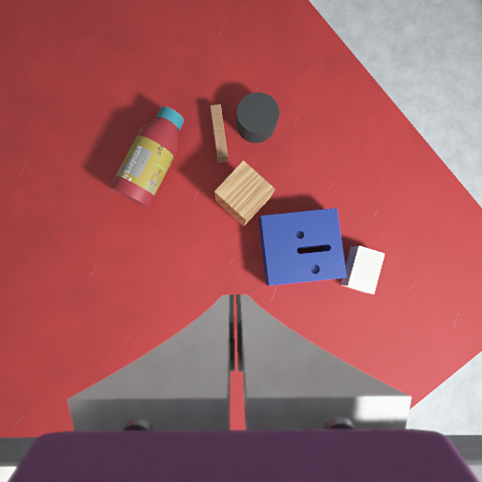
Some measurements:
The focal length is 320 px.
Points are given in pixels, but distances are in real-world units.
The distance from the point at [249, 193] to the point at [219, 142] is 8 centimetres.
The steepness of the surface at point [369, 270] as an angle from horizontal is 0 deg.
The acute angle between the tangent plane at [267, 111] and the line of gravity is 90 deg.
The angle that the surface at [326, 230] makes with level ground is 0 deg.
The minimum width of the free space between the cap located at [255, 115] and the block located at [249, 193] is 4 centimetres.
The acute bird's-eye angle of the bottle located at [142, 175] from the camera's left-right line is 64 deg.
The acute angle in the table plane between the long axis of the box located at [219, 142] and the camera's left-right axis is 82 deg.
